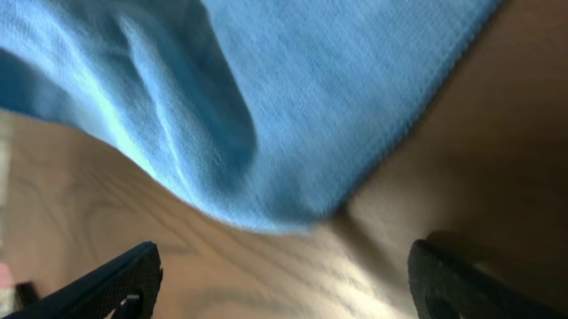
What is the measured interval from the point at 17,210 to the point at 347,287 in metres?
0.750

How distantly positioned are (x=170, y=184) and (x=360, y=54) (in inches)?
4.34

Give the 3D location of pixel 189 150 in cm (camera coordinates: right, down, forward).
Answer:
(-4.4, -0.4, 13.7)

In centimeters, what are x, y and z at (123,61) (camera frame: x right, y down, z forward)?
(-8.9, -5.5, 16.2)

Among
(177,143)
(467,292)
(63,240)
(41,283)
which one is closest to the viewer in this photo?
(467,292)

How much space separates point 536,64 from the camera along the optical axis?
0.079m

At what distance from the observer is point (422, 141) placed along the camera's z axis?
0.317 feet

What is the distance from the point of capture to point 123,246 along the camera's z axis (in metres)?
0.246

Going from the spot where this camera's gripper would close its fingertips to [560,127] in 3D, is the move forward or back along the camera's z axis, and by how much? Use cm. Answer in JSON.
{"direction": "back", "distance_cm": 2.0}

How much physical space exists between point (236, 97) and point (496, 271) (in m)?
0.123

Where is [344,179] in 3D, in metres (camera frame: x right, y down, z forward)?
(0.024, 0.008, 0.111)

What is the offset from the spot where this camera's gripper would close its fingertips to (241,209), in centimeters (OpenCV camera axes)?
(-1.7, -1.2, 3.1)

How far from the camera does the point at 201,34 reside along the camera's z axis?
16.5cm

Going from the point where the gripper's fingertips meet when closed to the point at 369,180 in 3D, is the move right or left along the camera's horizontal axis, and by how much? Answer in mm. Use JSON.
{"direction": "right", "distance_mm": 33}

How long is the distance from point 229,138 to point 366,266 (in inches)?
3.21

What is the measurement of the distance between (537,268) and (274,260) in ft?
0.313

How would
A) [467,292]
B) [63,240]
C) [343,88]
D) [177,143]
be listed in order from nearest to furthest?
[467,292] → [343,88] → [177,143] → [63,240]

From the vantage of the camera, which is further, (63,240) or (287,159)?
(63,240)

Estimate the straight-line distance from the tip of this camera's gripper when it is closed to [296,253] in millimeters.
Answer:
35

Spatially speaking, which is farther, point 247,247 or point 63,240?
point 63,240

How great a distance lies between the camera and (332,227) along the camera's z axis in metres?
0.117

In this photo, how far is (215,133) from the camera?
138 millimetres

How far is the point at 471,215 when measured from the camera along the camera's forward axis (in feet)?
0.284

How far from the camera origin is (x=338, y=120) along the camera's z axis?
111 millimetres

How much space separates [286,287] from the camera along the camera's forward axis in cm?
13.1

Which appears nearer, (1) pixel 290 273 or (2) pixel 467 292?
(2) pixel 467 292

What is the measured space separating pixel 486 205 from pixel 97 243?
32.6 cm
